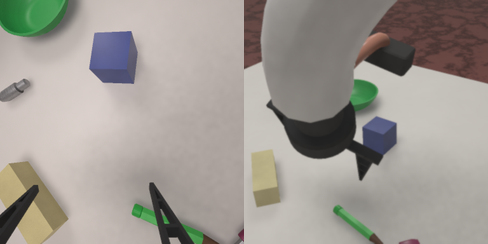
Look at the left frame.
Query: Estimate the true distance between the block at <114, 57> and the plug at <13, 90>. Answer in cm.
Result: 13.3cm
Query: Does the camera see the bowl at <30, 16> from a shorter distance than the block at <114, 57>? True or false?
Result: False
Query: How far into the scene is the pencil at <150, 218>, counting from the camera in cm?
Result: 14.9cm
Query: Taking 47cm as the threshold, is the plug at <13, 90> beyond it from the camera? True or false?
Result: False
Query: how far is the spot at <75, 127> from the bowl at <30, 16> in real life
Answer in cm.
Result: 16.4cm
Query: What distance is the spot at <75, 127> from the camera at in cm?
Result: 19.1cm
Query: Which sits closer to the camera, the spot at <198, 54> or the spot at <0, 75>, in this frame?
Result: The spot at <198, 54>
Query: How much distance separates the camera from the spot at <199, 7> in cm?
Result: 17.5cm
